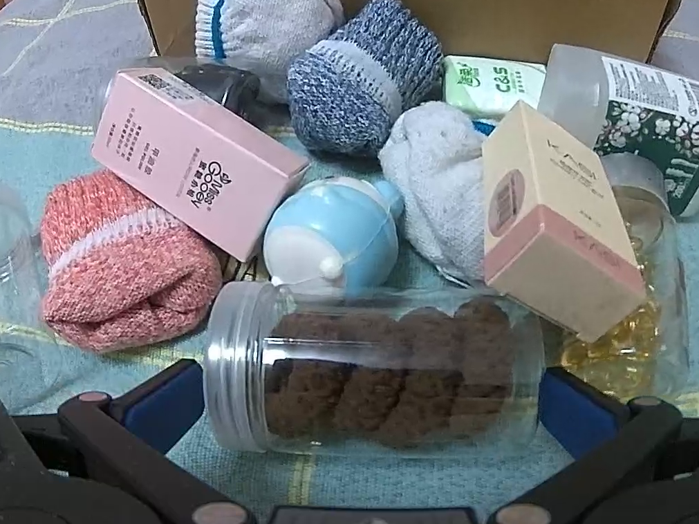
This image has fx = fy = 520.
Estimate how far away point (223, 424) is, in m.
0.132
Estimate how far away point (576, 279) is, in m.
0.125
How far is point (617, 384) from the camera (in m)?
0.150
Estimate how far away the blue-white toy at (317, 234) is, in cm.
17.6
